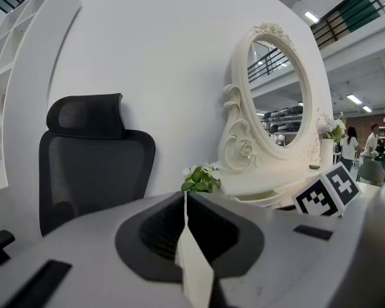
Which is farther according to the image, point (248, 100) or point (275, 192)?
point (248, 100)

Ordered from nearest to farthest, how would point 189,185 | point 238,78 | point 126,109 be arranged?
point 189,185, point 238,78, point 126,109

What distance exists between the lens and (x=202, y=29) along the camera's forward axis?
15.64 inches

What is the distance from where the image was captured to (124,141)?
1.223 ft

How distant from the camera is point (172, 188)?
19.82 inches

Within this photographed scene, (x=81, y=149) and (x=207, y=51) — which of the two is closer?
(x=81, y=149)

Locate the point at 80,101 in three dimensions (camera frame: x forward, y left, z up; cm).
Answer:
(32.3, 42.6, 18.5)

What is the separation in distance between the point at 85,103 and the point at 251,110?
621 millimetres

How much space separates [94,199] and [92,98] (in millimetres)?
369

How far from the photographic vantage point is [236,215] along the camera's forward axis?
0.072m

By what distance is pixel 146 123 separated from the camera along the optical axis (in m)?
0.450

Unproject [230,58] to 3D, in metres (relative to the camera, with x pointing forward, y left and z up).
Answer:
(0.445, -0.186, 0.431)

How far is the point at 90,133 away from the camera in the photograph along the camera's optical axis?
1.135 ft

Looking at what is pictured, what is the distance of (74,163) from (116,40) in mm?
580

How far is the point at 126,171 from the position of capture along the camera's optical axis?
1.189 feet

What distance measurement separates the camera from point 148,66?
1.333 feet

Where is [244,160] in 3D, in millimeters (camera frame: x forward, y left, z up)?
(442, -196, -29)

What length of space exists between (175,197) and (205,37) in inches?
25.96

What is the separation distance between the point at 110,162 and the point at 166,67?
1.430 feet

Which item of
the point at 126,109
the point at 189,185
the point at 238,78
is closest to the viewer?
the point at 189,185

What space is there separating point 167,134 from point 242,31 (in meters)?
0.660

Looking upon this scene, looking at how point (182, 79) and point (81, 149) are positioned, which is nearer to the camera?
point (81, 149)

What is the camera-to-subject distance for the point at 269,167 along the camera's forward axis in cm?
47.7
